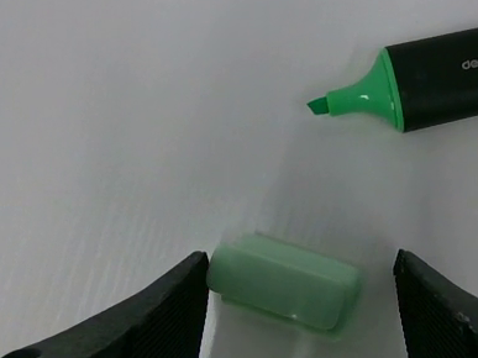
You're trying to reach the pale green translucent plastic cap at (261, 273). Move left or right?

left

